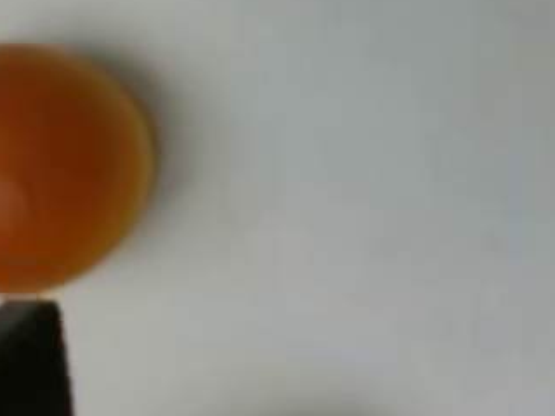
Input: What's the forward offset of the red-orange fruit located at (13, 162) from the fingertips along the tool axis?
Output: 113 mm
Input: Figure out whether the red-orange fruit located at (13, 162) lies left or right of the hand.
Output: left
